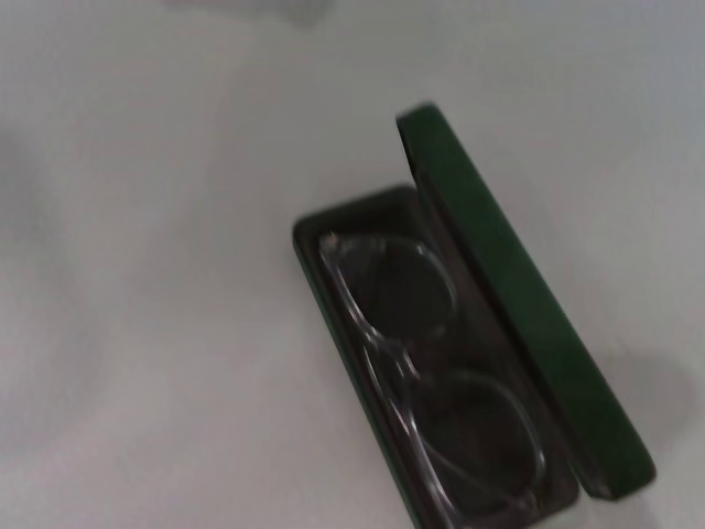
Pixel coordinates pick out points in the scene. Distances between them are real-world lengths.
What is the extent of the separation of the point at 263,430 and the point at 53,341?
0.095 meters

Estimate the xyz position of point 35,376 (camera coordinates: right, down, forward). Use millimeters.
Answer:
(-130, 44, 271)

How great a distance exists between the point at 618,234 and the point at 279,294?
0.553ft

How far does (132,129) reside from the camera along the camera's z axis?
0.332 m

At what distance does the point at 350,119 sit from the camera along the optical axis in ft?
1.139

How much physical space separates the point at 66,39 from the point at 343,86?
0.151m

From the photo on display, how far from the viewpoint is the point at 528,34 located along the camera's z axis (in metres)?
0.389

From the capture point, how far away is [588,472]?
22.4cm

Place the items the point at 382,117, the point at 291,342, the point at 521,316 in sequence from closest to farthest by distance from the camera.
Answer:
the point at 521,316 < the point at 291,342 < the point at 382,117

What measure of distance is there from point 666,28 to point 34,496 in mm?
409

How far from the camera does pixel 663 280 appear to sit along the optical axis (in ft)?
1.048

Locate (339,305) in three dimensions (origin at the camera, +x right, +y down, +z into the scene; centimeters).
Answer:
(-0.8, 1.7, 28.0)

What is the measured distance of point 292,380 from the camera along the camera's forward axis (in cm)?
28.0

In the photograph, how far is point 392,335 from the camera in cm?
27.7

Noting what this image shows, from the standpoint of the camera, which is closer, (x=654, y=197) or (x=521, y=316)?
(x=521, y=316)

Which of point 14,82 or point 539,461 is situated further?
point 14,82

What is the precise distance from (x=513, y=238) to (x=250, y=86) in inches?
7.28

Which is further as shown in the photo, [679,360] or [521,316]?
[679,360]

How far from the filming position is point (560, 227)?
0.328 m

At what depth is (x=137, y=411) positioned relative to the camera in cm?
26.8

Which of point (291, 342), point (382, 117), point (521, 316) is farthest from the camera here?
point (382, 117)

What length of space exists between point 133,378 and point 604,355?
0.665 feet

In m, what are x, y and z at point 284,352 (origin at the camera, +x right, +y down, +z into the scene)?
(-0.032, 0.037, 0.285)
